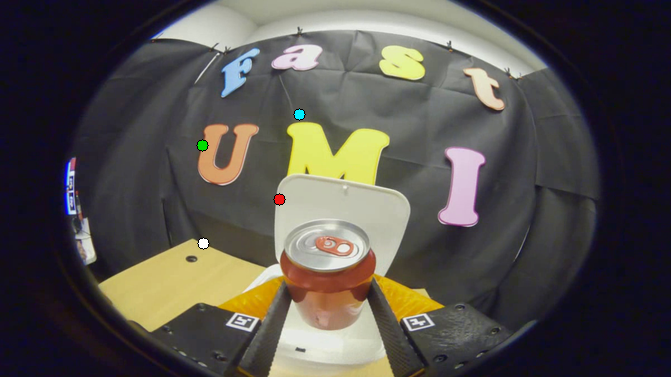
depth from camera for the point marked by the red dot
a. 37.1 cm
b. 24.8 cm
b
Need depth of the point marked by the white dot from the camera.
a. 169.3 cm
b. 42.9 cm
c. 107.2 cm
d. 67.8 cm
d
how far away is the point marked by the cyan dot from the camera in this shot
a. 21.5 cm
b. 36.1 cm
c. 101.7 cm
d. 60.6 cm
d
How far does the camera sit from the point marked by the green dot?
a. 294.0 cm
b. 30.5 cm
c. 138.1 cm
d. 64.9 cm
d
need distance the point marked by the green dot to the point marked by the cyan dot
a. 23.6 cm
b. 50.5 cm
b
